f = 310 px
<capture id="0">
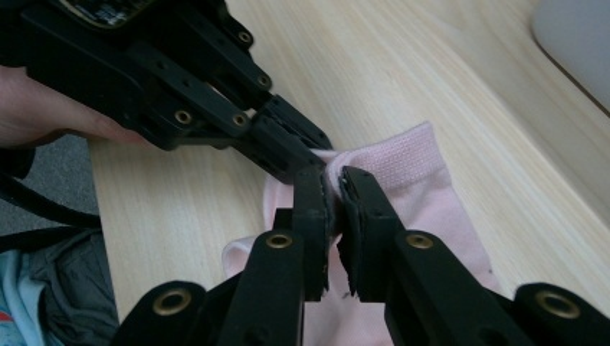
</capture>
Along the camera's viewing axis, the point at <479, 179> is 156 mm out.
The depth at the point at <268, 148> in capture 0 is 135 mm.
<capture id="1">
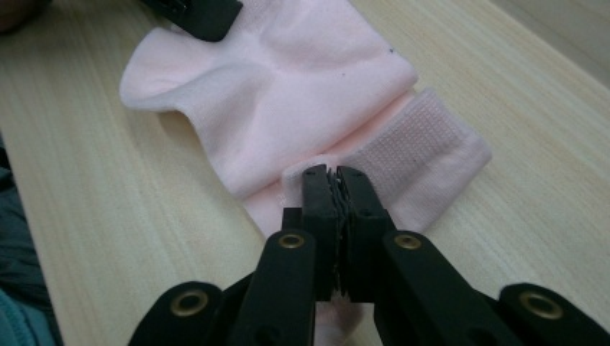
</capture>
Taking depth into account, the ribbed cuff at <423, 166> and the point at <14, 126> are 176 mm apart.
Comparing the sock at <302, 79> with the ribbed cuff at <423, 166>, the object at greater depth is the sock.
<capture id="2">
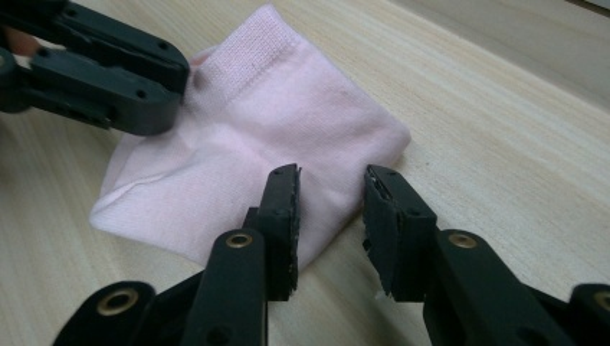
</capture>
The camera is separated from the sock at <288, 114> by 96 mm.
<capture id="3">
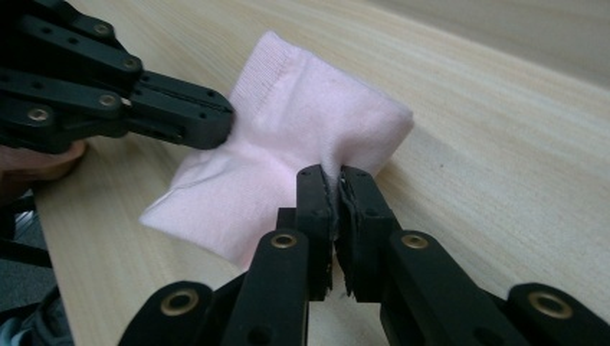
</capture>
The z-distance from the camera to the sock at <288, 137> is 99 mm.
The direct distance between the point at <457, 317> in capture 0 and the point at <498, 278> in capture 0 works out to 114 mm.
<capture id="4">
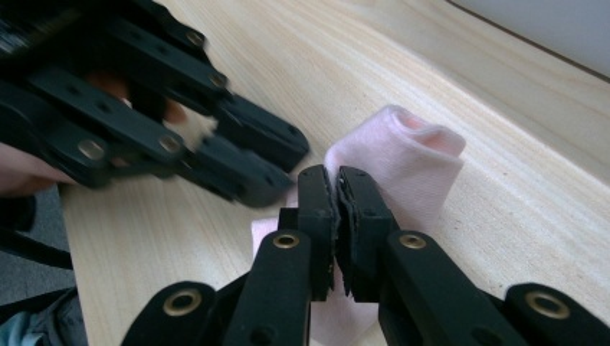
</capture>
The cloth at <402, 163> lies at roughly 85 mm from the camera.
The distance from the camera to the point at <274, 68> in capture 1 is 114 mm.
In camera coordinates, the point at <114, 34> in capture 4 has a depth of 119 mm.
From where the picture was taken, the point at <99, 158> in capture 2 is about 143 mm away.
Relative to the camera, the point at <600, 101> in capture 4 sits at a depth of 138 mm.
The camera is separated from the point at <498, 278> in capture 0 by 137 mm.
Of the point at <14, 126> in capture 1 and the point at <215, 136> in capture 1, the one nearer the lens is the point at <215, 136> in capture 1.
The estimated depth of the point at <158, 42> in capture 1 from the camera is 127 mm.
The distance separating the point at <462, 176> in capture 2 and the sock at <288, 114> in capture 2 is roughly 67 mm.
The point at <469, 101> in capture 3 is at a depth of 130 mm.
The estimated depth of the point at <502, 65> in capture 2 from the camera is 129 mm.
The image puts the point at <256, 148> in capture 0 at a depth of 135 mm.
